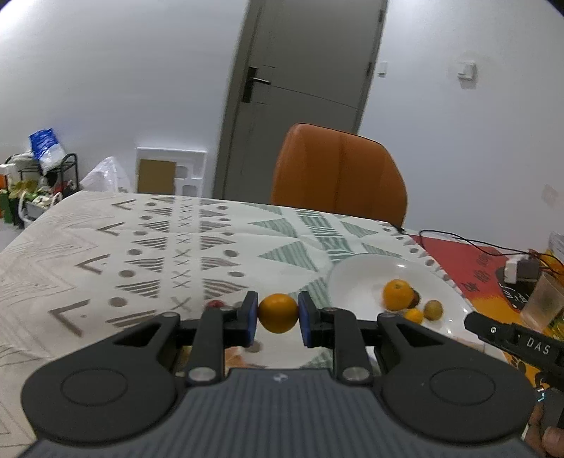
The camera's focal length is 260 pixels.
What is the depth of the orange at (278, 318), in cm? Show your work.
Actual size ≈ 2.1 cm
Endpoints: (278, 293), (278, 333)
Size in the image = 333 − 293 = 40 px
Distance = focal length × actual size / size in the image = 260 × 2.1 / 40 = 13.7 cm
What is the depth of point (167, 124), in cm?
141.3
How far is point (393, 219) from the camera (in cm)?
81.5
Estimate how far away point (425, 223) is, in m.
1.079
